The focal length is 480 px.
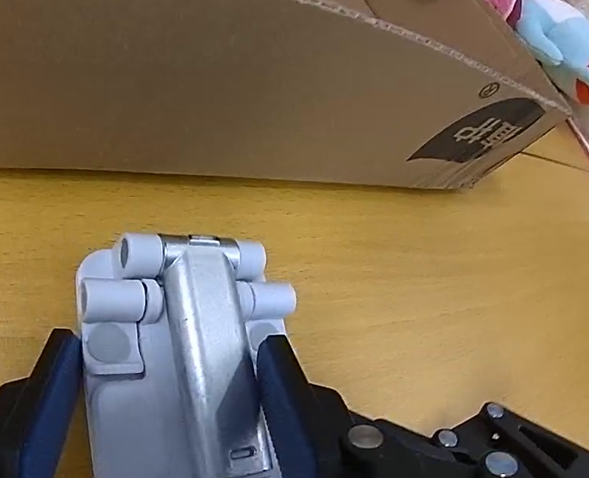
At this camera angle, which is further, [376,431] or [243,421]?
[243,421]

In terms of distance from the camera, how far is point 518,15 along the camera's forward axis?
19.11 inches

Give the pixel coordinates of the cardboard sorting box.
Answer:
(9, 68)

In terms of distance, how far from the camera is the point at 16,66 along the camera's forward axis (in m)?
0.091

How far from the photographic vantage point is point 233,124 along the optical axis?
0.144 metres

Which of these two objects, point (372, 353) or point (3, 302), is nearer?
point (3, 302)

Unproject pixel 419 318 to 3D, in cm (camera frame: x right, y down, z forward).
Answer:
(5.8, 3.6, 21.0)

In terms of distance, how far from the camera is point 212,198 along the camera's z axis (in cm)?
17.4

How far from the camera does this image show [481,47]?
0.276m

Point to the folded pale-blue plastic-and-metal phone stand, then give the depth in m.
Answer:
(191,422), 0.111 m

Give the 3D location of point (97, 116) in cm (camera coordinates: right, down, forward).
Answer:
(-5.3, -3.4, 11.9)

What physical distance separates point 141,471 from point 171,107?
97 millimetres

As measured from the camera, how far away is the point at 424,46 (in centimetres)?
13.3

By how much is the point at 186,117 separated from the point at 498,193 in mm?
263

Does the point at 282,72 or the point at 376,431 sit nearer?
the point at 376,431

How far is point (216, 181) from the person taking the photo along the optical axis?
0.586ft

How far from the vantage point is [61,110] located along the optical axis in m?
0.111

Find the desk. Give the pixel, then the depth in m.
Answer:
[435, 268], 0.234 m

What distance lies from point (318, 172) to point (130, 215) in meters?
0.079

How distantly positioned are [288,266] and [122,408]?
0.089 metres
